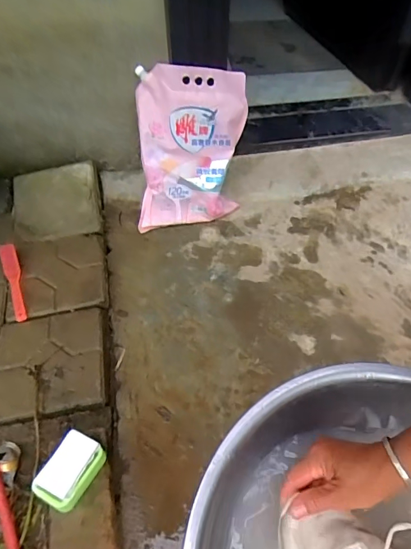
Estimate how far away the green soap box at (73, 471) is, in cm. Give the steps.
Edge pixels: (92, 438), (45, 503)
Actual span ≈ 14.8 cm
Span in the image = √((92 - 45)² + (503 - 438)²) = 80 px
Focal length ≈ 410 px
Distance = focal length · actual span / span in the image = 410 · 14.8 / 80 = 75.8 cm
